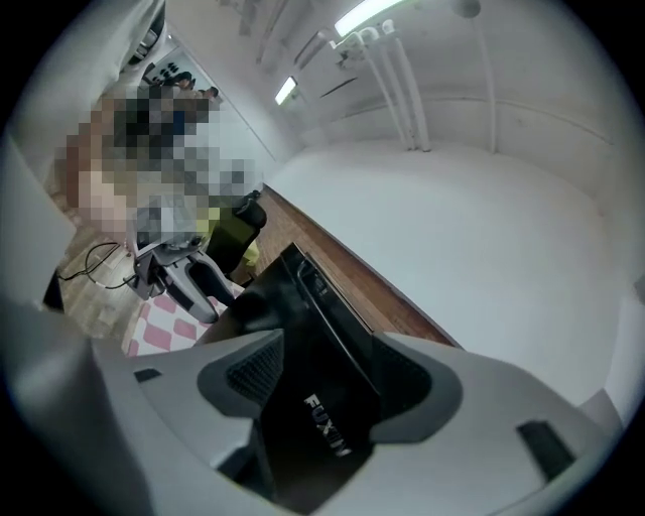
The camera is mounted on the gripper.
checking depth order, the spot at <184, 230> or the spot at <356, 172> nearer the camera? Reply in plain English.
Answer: Depth-wise, of the spot at <184, 230> and the spot at <356, 172>, the nearer is the spot at <184, 230>.
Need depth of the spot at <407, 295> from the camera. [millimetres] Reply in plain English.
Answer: The range from the camera to the spot at <407, 295> is 687 millimetres.
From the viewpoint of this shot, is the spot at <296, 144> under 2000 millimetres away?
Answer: No
